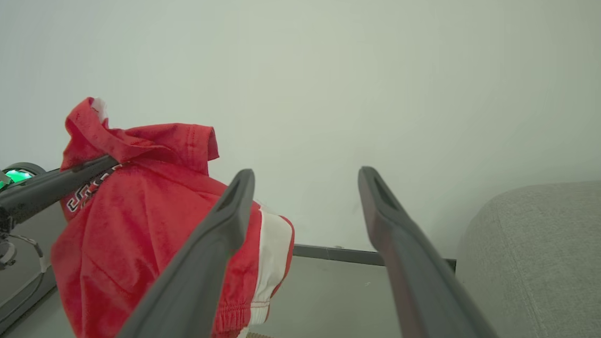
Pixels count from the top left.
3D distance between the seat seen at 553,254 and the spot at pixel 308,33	43.1 cm
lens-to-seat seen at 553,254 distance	26.0 cm
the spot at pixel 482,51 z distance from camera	37.6 cm
